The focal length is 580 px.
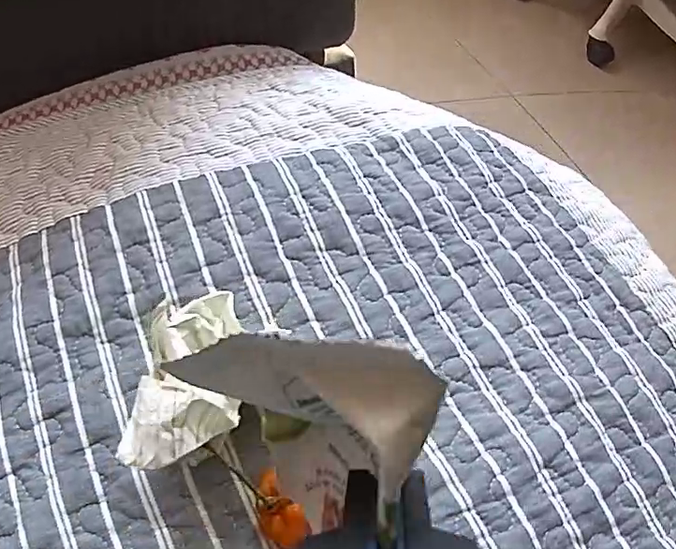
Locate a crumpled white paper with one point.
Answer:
[185,393]

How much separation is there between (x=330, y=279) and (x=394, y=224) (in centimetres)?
5.5

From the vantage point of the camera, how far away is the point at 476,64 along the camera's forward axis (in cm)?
102.5

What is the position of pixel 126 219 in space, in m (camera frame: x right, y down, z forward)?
(-0.122, -0.034, 0.317)

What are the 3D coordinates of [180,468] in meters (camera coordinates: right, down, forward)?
(-0.072, 0.085, 0.242)

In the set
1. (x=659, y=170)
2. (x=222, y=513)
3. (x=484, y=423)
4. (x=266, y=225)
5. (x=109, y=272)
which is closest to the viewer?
(x=222, y=513)

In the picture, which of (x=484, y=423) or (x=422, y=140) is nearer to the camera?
(x=484, y=423)

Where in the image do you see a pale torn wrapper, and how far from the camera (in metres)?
(316, 393), 0.114 metres

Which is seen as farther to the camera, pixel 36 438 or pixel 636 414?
pixel 636 414

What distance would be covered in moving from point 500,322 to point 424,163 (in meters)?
0.125

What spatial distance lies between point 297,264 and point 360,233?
4.2cm

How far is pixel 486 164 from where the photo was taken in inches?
14.88

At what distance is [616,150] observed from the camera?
89.9 cm

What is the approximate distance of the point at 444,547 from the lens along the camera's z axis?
0.290ft

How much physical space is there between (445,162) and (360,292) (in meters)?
0.121

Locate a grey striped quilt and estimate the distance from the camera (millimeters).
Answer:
[504, 280], 321 millimeters

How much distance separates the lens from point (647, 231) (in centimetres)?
77.4

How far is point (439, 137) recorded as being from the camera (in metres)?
0.389

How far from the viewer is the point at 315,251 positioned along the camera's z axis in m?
0.321

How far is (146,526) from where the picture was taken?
22.6 cm
